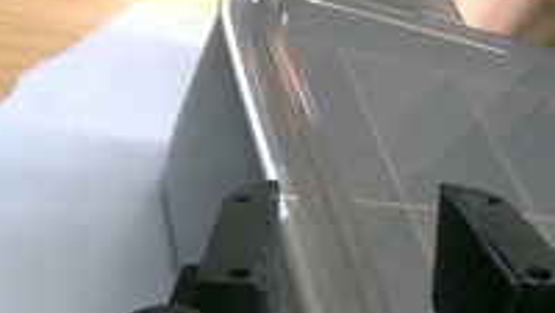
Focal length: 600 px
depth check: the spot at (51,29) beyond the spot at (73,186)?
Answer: yes
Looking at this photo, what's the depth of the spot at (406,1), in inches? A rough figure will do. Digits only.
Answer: 86
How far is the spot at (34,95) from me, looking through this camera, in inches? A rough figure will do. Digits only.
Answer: 9
